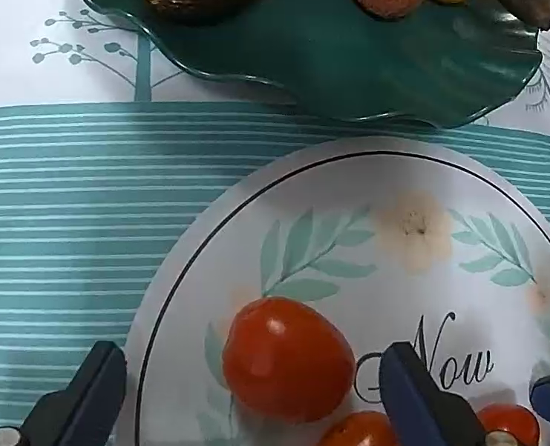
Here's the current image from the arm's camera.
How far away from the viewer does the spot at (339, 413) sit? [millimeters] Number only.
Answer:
133
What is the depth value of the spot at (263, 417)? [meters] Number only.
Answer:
0.128
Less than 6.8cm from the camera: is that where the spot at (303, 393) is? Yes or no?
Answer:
No
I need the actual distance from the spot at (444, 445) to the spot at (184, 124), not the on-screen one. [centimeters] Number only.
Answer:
12.5
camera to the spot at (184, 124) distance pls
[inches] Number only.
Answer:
6.0
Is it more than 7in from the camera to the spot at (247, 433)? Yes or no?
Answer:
No
